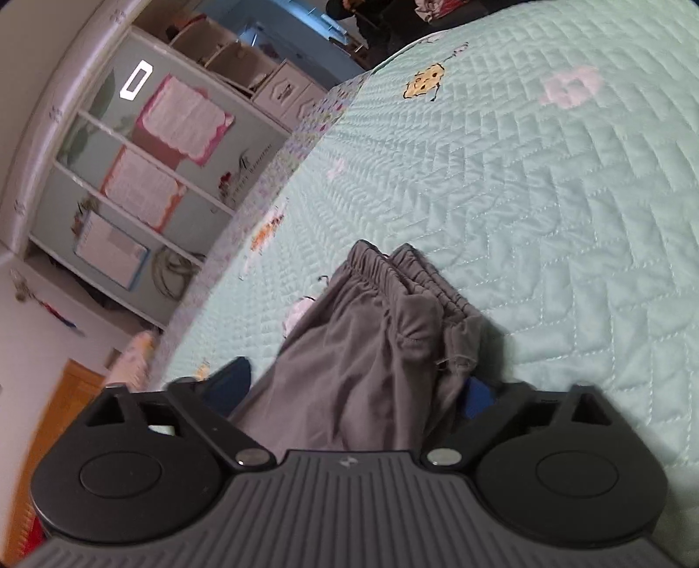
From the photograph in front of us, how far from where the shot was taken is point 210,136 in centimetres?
197.8

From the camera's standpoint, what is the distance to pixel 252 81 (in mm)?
2031

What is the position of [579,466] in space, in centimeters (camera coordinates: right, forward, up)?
(4.5, 4.4, -3.6)

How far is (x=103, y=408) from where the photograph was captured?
2.49 inches

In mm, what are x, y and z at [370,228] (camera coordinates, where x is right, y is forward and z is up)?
(18, 283, 49)

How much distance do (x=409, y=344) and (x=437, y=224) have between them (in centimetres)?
11.3

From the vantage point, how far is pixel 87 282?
220.6cm

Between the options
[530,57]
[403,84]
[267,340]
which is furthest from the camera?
[403,84]

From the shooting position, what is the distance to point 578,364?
0.329 ft

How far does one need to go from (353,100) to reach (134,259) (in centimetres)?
226.1

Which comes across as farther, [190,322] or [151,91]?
[151,91]

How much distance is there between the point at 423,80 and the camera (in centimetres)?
38.0

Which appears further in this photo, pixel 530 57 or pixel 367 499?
pixel 530 57

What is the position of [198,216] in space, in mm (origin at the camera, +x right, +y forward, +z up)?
(-1115, 2199, 500)

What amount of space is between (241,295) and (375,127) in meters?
0.348

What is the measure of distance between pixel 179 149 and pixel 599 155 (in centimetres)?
242.4

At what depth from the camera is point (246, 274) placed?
591mm

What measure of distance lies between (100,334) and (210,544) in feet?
9.493

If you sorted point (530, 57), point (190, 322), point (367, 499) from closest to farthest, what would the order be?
point (367, 499), point (530, 57), point (190, 322)

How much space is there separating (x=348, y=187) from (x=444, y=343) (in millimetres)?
298

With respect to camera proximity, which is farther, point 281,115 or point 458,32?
point 281,115

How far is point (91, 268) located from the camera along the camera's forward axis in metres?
2.051

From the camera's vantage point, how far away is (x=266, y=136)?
6.858ft
